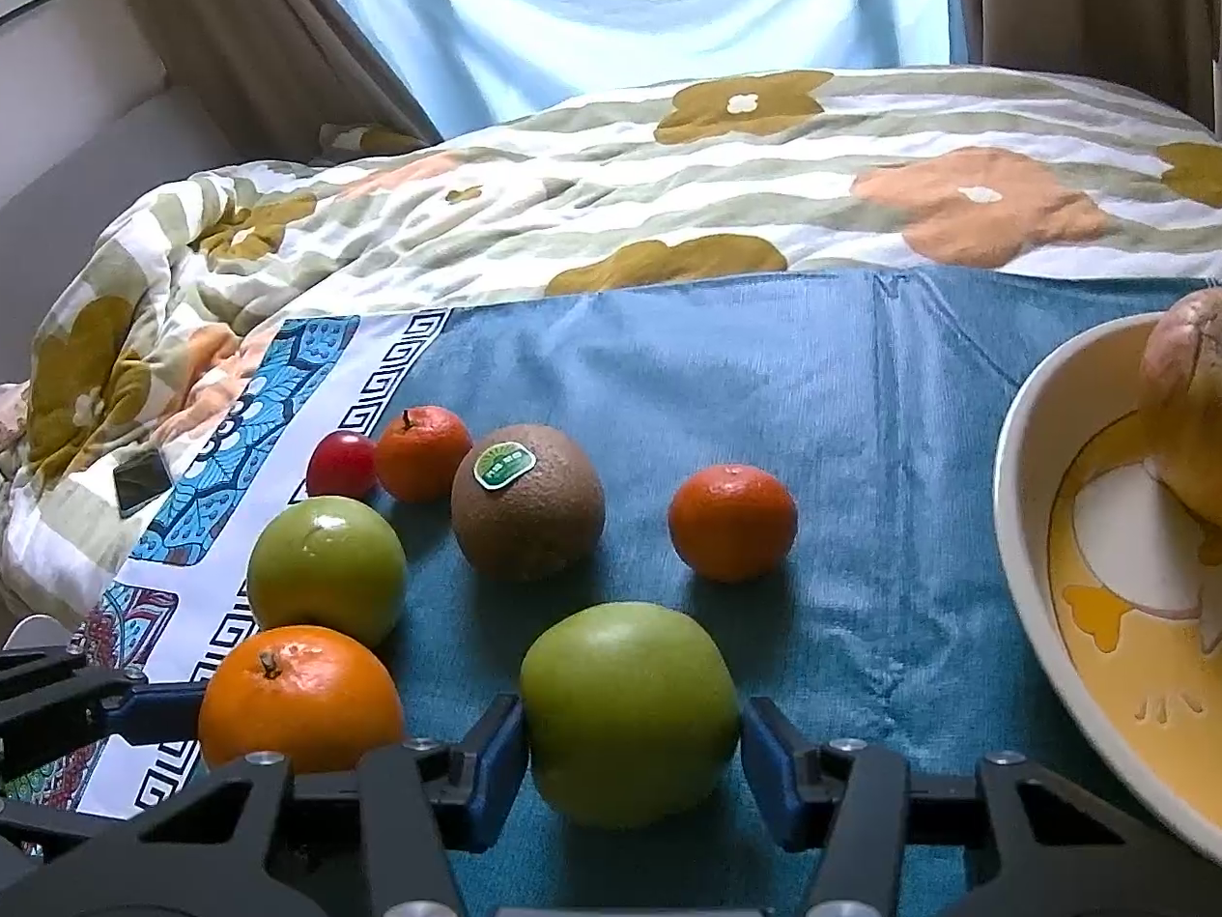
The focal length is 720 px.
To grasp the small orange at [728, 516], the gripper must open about 37 mm.
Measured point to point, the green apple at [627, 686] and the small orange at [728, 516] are 82 mm apart.
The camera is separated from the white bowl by 195 mm.
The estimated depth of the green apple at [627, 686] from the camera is 132 mm.
